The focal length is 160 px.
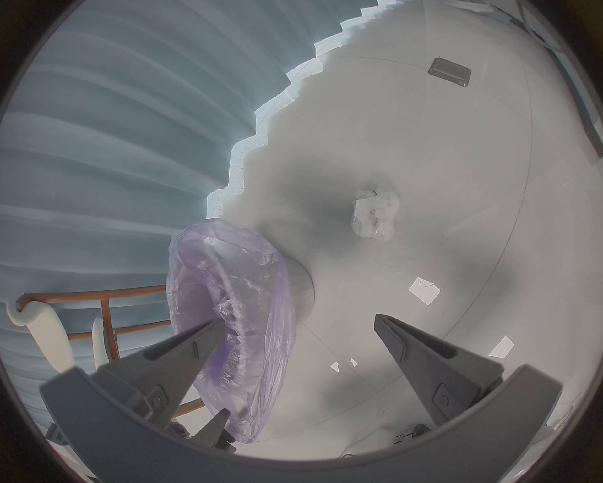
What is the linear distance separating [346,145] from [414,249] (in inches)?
10.99

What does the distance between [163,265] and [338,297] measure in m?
0.608

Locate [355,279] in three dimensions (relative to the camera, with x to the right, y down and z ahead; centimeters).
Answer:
(11.4, 7.7, 32.5)

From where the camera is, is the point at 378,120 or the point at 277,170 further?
the point at 277,170

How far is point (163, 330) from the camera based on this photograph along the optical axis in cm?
62.3

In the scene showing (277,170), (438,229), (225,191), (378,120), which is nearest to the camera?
(438,229)

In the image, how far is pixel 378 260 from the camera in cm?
30.2

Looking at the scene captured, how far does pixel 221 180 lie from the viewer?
1.639 feet

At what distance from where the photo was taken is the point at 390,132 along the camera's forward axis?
294 millimetres

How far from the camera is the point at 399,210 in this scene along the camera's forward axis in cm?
28.7

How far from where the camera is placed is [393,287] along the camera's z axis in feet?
0.921

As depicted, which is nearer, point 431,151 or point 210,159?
point 431,151

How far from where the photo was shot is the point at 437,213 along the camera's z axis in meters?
0.245

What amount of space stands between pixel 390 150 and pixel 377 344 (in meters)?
0.410

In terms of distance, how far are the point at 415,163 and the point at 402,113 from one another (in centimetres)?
13.8

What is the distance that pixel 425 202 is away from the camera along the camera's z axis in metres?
0.259

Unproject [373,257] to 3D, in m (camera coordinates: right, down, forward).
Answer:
(0.147, 0.031, 0.308)

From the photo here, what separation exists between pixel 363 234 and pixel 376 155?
188 millimetres

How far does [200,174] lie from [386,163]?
0.511 metres

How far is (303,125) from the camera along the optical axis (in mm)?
412

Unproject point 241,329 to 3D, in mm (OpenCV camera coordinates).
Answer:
(-62, 91, 151)

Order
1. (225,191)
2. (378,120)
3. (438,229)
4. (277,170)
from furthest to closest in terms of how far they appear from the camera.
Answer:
1. (225,191)
2. (277,170)
3. (378,120)
4. (438,229)
